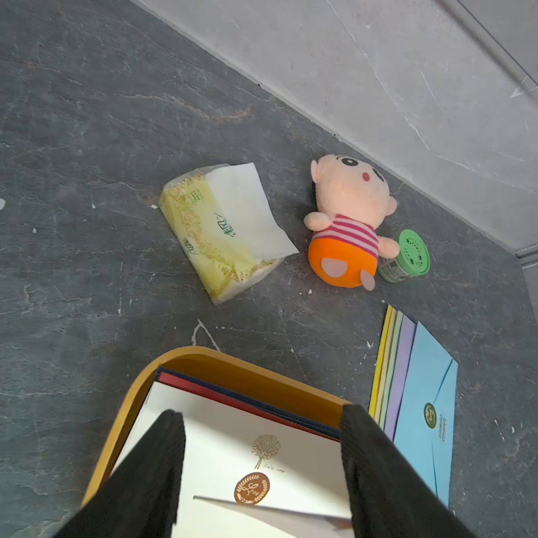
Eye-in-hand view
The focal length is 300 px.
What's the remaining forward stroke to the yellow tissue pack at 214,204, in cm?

24.5 cm.

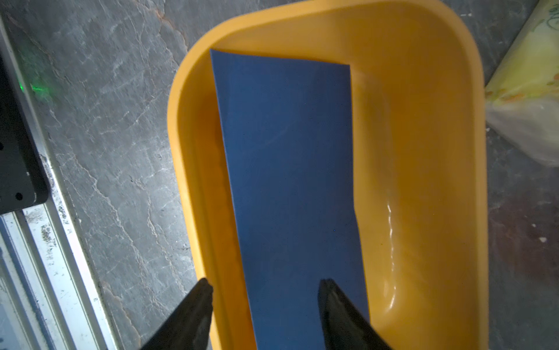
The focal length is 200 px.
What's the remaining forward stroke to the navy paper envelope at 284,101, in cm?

6.6 cm.

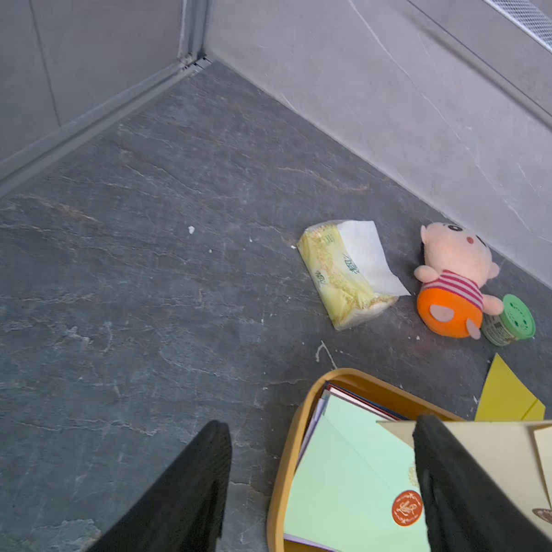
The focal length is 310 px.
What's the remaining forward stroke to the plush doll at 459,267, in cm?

33.5 cm.

